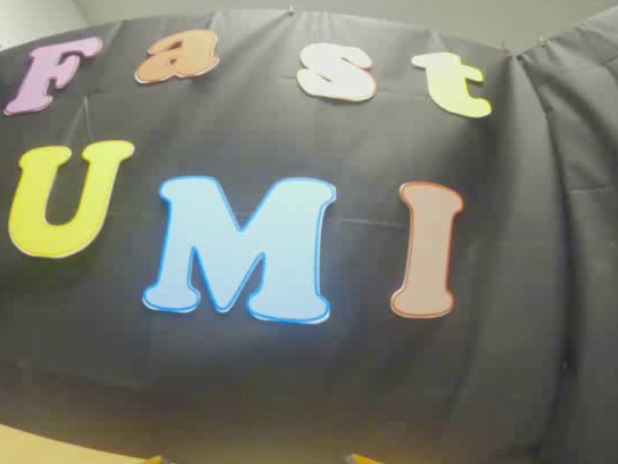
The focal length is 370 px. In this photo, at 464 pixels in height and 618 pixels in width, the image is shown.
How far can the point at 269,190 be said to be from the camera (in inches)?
27.88

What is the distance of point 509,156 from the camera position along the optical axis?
2.732ft

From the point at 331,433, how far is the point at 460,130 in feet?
2.727

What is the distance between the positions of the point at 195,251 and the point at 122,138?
1.220ft

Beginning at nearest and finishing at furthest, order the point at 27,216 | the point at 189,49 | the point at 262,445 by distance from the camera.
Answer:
the point at 262,445 → the point at 27,216 → the point at 189,49

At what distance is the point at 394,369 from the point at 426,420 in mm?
154

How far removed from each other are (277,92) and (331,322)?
589 mm

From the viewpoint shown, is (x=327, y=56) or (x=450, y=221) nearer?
(x=450, y=221)

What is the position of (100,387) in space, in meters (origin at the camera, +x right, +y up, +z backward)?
(-0.397, -0.325, -0.556)

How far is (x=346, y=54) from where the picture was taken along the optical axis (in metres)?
0.883

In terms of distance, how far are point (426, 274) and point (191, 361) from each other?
1.586 feet

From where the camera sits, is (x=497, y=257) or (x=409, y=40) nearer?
(x=497, y=257)

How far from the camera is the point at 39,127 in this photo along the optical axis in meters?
0.732

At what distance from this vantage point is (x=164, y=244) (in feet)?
2.165

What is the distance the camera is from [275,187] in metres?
0.699

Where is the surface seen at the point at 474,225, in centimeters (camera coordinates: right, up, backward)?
(36.5, 3.0, -75.5)

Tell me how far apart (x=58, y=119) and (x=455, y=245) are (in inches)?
39.74

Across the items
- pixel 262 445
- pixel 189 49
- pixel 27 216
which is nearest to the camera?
pixel 262 445

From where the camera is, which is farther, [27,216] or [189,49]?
[189,49]

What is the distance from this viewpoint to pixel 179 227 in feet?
2.194

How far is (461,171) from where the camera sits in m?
0.792

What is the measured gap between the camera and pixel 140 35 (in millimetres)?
867

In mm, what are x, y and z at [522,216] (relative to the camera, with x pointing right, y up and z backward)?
(509, 65, -766)
